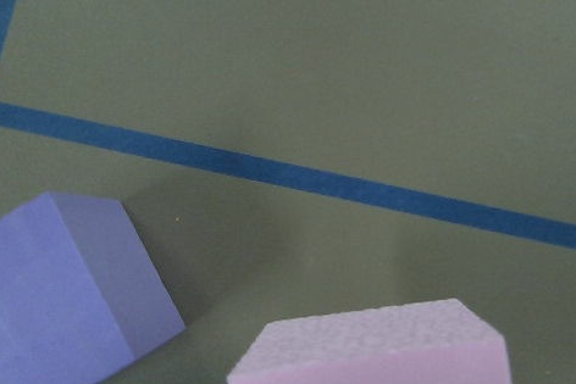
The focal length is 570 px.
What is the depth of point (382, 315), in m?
0.149
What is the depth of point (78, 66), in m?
0.223
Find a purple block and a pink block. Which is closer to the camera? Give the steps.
Purple block: pixel (44, 318), depth ≈ 15.3 cm
Pink block: pixel (372, 382), depth ≈ 11.5 cm
Comparison: 11.5 < 15.3
Answer: pink block
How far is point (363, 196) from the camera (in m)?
0.219
